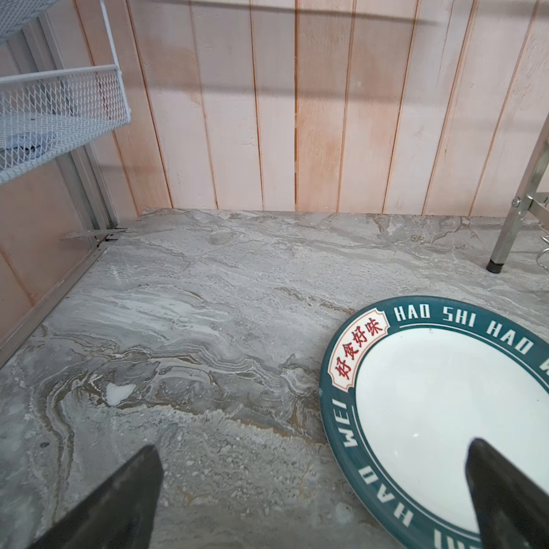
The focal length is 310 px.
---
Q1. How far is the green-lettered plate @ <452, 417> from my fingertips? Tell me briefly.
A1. Looks like 16.3 centimeters.

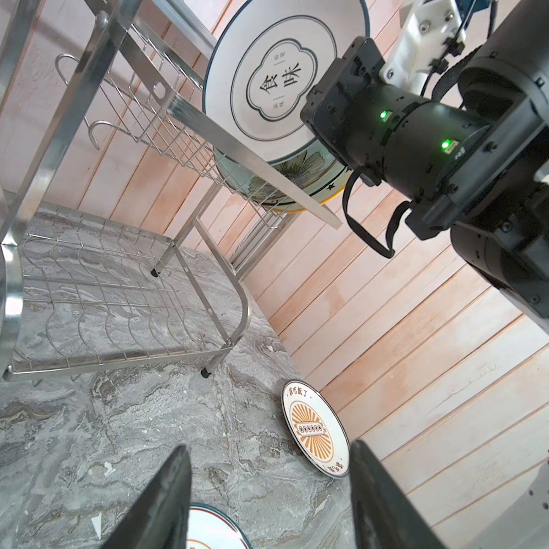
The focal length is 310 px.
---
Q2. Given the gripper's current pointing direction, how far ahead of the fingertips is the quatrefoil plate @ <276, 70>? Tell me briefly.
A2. 34.3 centimeters ahead.

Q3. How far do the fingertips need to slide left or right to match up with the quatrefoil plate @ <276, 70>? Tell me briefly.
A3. Best guess: 0.6 centimeters to the right.

